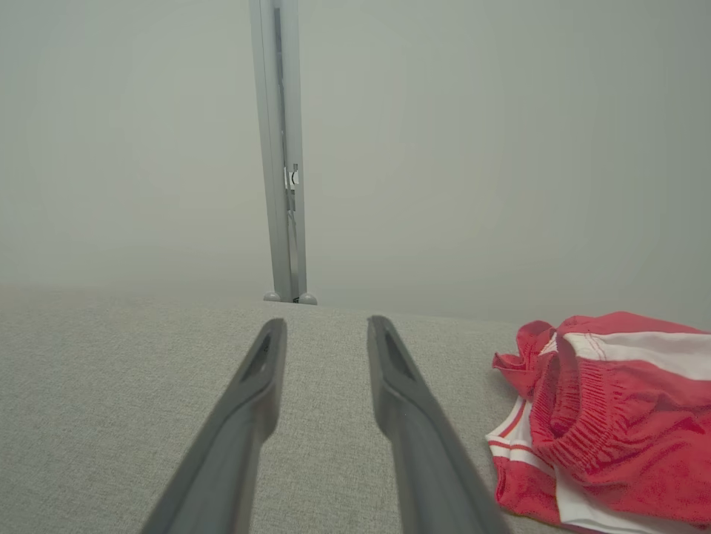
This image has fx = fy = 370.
Question: Tell me how far into the scene the garment at x=633, y=415 sits, measured from the camera. In inches, please. Round it.
Answer: Around 9 inches.

Question: If you measured straight from the point at x=165, y=272 to the garment at x=633, y=415 with a ruler, what would you get (inches)? Round it.
Answer: Around 32 inches.

Question: For the point at x=442, y=99 and the point at x=165, y=272, which is farther from the camera?
Answer: The point at x=165, y=272.

